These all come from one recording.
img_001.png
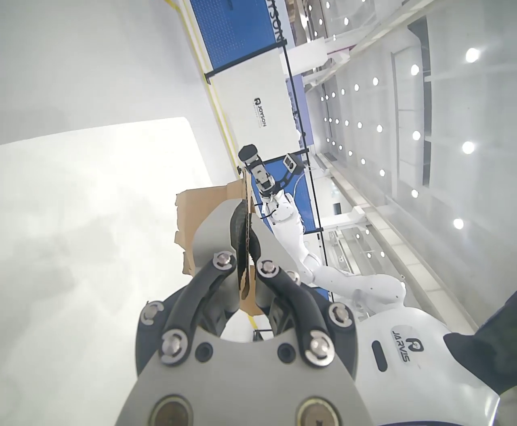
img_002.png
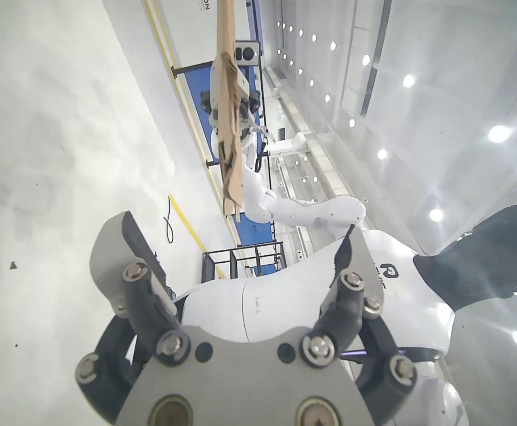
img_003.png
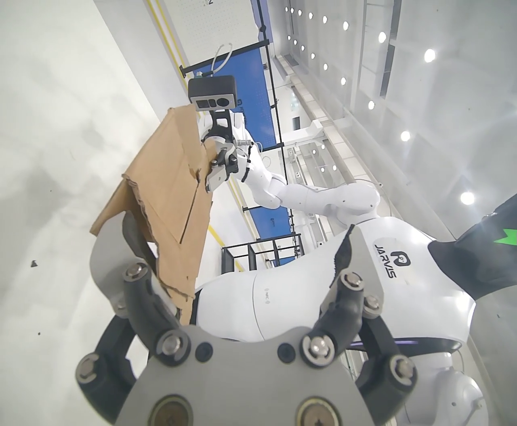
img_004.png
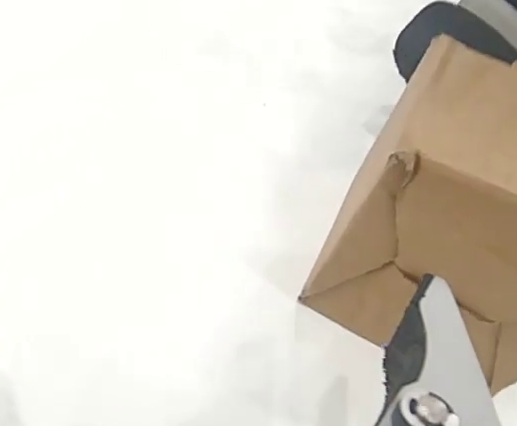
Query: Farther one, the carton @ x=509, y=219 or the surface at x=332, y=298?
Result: surface at x=332, y=298
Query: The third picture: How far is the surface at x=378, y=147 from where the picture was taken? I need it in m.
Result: 4.50
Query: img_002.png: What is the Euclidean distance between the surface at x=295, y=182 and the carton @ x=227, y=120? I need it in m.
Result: 6.39
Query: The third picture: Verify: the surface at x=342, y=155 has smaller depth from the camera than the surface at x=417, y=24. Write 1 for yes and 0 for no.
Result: 0
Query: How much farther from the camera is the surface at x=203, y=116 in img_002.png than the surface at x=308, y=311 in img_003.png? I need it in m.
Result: 2.54
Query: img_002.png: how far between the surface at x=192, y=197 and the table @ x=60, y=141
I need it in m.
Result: 2.38
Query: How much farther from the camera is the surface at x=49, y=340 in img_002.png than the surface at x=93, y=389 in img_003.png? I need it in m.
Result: 0.15
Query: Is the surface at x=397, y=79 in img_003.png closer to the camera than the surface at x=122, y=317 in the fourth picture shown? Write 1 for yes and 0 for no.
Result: 0
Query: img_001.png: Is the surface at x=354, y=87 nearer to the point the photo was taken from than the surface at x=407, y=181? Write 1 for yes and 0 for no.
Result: 0
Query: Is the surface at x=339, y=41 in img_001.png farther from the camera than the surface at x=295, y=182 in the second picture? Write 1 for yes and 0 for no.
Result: 0
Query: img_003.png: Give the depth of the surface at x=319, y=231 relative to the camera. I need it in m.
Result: 5.23
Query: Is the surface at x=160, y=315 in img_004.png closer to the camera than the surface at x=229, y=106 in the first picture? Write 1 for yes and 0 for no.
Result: 1
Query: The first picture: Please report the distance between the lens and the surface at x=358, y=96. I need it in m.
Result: 5.97
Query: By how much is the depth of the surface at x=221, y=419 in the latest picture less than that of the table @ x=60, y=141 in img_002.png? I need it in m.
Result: 0.10
